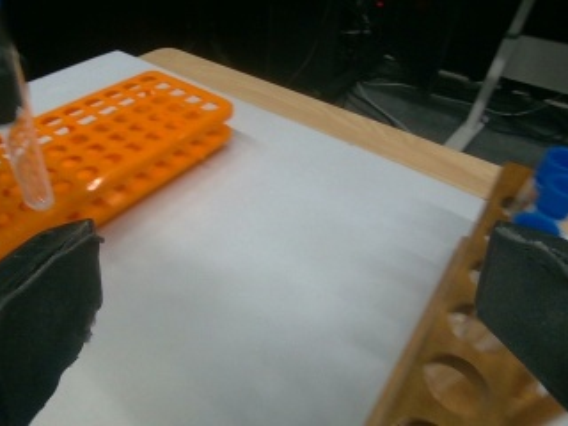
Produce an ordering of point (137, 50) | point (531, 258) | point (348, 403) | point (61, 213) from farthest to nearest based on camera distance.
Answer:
point (137, 50) → point (61, 213) → point (348, 403) → point (531, 258)

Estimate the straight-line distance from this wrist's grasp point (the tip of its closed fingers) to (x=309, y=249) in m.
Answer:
0.194

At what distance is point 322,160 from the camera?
1.283ft

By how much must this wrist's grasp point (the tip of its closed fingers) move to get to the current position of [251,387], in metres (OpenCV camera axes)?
(-0.017, 0.095, 0.110)

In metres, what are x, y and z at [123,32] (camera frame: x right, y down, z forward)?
(-0.571, -0.642, 1.317)

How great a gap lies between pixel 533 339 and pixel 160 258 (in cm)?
25.2

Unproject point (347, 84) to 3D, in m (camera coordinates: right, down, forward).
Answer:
(0.282, -0.585, 1.785)

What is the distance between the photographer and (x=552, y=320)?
0.240 feet

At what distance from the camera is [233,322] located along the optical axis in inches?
9.95

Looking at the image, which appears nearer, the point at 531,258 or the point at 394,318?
the point at 531,258

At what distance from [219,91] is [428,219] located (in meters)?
0.333

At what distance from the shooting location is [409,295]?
0.921 feet

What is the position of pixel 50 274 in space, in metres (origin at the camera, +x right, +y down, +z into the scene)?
(-0.041, 0.011, 0.064)

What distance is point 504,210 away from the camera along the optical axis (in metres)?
0.223

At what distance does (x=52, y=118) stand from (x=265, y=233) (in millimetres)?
221

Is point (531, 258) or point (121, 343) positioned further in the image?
point (121, 343)

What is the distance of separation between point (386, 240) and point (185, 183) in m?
0.182

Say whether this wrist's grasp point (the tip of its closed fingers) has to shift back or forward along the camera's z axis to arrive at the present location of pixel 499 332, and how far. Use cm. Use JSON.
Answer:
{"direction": "back", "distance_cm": 2.8}

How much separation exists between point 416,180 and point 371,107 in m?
1.510

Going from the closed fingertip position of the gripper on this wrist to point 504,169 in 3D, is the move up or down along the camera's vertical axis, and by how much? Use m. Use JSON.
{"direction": "up", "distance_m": 0.033}

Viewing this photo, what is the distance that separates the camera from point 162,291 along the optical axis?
0.264 metres

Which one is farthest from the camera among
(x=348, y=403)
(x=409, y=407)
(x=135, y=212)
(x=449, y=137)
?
(x=449, y=137)

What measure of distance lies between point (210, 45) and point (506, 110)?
1328 mm

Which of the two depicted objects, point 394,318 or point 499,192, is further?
point 394,318

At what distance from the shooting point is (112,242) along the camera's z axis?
293mm

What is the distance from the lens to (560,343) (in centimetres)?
7.2

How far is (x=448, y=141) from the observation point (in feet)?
5.161
